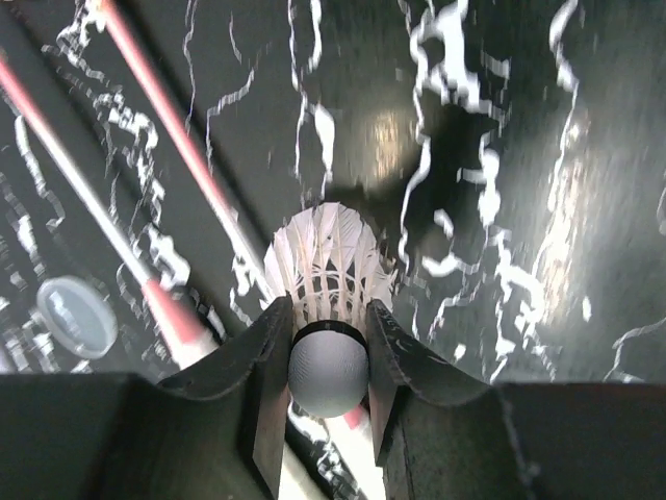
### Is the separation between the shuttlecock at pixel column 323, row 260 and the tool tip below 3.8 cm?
Yep

